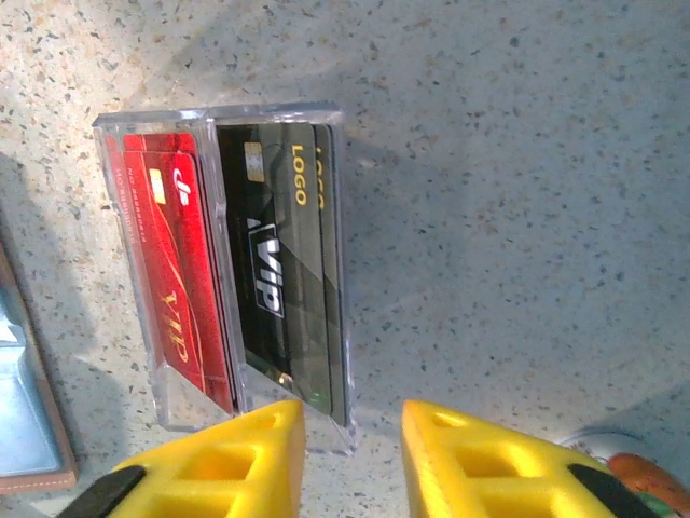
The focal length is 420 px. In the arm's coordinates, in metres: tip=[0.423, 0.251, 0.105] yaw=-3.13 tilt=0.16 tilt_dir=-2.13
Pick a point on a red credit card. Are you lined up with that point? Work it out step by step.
Red credit card: pixel (162, 200)
Spot straight below the gripper: (343, 359)
Gap right in the picture ~ -0.055 m
Gap up in the picture ~ 0.040 m
Picture right, in the arm's axes = (cos(yaw), sin(yaw)) = (cos(-3.13), sin(-3.13)) = (-1.000, -0.012)
Picture up, in the arm's axes = (-sin(yaw), cos(yaw)) = (0.012, -1.000)
Move = gap right * picture right + gap up * picture up = -0.055 * (-1.000, -0.012) + 0.040 * (0.012, -1.000) = (0.055, -0.039) m
Target = tip + move = (0.423, 0.251) + (0.055, -0.039) = (0.478, 0.212) m
Distance to move = sqrt(0.055**2 + (-0.039)**2) = 0.067 m
Lined up (within 0.02 m)? 0.067 >= 0.02, so no
